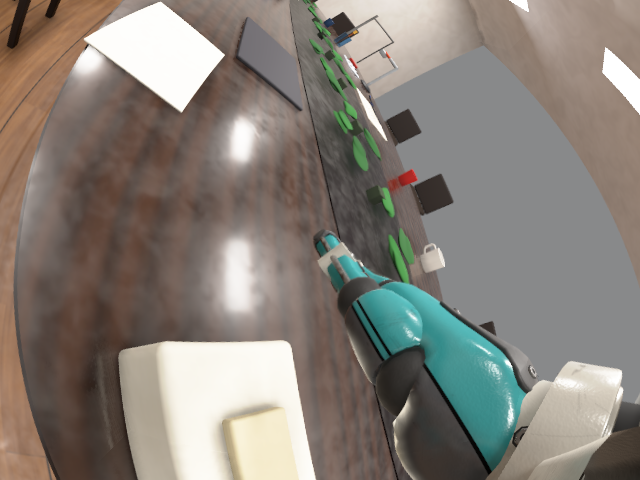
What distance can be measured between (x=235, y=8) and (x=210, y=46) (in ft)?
1.222

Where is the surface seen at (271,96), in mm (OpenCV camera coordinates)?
(-116, -342, 601)

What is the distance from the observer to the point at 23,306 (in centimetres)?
12.5

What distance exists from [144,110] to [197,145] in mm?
94

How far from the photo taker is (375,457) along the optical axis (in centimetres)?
41.1

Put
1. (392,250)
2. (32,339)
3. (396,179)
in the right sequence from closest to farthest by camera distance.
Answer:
(32,339), (392,250), (396,179)

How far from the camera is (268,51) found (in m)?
0.669

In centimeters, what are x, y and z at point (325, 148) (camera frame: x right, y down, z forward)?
(1.5, -25.1, 73.9)

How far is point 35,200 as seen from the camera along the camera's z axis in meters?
0.154

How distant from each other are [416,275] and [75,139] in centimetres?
110.6

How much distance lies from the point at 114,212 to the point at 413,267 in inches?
40.57

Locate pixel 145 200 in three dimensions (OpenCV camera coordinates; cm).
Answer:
(-19.0, -4.3, 26.1)

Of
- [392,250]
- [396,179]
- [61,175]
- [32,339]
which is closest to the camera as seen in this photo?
[32,339]

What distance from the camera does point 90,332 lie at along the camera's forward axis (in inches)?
6.68

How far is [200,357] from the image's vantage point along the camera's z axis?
5.78 inches

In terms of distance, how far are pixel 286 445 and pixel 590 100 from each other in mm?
4366

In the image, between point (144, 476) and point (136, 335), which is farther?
point (136, 335)

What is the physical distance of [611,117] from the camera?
5.723 ft

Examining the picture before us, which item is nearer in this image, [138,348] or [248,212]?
[138,348]

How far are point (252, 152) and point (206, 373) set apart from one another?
15.49 inches

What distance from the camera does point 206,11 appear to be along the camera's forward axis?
1.618 feet

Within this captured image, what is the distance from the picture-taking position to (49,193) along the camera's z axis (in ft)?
0.550
